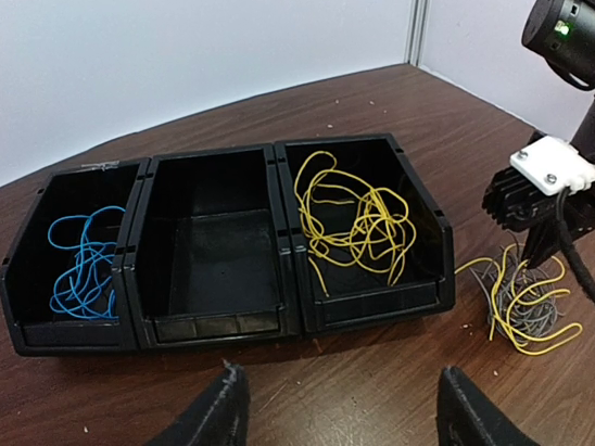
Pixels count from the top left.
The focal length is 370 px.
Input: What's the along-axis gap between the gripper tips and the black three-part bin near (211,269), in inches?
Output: That'd be 7.8 inches.
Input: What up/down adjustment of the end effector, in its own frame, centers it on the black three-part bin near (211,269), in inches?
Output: Shift 4.2 inches down.
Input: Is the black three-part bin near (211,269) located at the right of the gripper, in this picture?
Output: no
